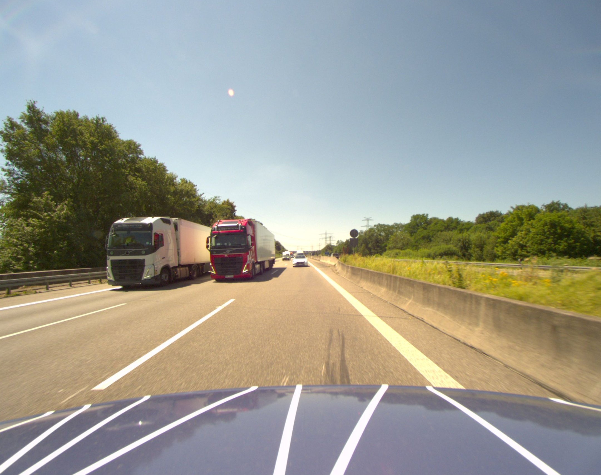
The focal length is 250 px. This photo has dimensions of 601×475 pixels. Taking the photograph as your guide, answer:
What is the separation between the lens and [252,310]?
24.5 ft

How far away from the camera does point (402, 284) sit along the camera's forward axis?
6858 mm

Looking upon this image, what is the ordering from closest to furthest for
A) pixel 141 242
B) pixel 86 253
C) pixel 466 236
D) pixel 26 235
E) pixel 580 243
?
pixel 141 242 < pixel 26 235 < pixel 86 253 < pixel 580 243 < pixel 466 236

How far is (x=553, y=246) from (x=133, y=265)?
53.5 meters

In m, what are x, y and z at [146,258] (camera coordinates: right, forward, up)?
(-7.83, 12.73, -1.11)

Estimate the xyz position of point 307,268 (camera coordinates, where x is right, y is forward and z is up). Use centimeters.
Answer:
(72, 2781, -352)

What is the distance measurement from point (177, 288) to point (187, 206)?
25593 millimetres

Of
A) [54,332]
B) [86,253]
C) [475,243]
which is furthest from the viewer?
[475,243]

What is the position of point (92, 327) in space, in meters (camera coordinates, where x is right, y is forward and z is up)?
(-5.23, 6.15, -2.26)

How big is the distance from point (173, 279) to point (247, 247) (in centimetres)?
466

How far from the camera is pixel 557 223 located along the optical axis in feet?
129

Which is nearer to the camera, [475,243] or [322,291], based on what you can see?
[322,291]

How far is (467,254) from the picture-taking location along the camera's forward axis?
65350 millimetres

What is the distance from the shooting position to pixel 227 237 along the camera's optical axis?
1691 cm

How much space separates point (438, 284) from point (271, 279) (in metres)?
11.5

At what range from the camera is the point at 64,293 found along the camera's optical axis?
12642 millimetres

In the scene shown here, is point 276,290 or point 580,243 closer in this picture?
point 276,290

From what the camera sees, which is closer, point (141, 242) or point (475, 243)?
point (141, 242)

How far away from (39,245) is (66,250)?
5.13 ft

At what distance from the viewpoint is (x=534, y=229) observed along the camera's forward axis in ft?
136

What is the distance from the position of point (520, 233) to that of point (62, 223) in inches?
2414

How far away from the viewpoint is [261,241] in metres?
19.6

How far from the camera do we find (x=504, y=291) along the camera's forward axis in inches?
211
